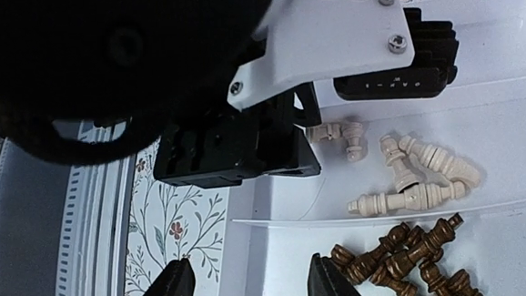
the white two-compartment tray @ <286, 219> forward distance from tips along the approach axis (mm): 107
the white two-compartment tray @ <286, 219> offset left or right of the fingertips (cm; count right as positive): 3
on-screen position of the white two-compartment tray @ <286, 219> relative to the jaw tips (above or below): above
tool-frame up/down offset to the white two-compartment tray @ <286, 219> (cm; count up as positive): -8
